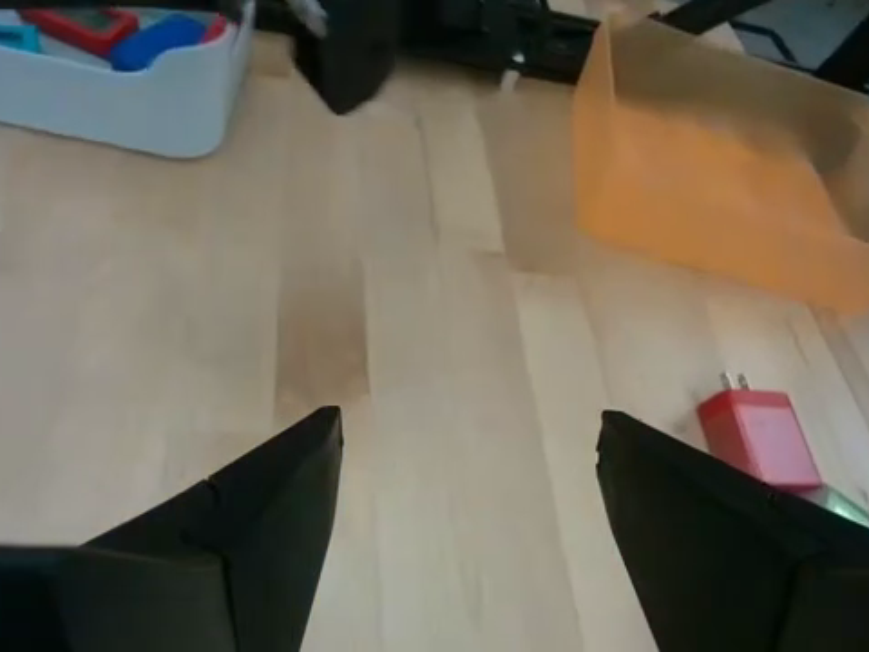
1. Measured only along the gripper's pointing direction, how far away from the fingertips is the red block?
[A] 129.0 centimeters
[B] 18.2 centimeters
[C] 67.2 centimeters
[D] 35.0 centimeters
[B] 18.2 centimeters
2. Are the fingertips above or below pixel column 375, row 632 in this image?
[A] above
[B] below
[A] above
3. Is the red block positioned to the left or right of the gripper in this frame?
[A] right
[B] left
[A] right
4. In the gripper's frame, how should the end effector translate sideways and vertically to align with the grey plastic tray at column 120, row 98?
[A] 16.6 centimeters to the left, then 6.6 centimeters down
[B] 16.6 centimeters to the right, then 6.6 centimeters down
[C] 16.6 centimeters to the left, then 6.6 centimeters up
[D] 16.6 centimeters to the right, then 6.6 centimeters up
[C] 16.6 centimeters to the left, then 6.6 centimeters up
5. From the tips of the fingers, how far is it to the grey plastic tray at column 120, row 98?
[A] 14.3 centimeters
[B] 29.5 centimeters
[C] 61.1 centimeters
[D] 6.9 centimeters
[B] 29.5 centimeters
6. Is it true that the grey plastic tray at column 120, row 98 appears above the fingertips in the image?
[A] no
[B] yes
[B] yes
